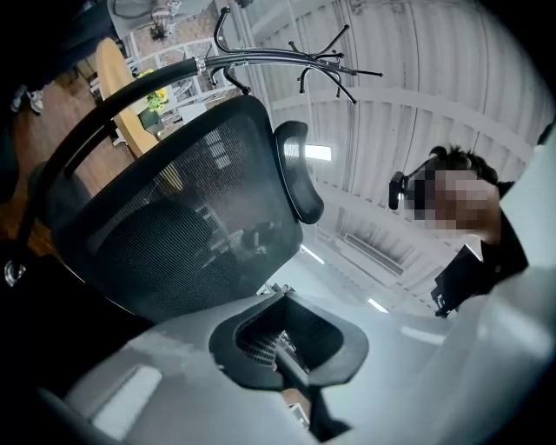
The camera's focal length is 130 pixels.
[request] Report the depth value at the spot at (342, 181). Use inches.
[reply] Maybe 85.1 in.
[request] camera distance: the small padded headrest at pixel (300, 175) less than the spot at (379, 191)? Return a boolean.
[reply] true
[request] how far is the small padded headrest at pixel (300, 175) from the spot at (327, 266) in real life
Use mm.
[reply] I'd say 4019 mm.
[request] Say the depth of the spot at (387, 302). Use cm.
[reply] About 249.7 cm.
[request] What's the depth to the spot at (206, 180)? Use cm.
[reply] About 21.4 cm from the camera.
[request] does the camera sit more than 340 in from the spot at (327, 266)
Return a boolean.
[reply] false
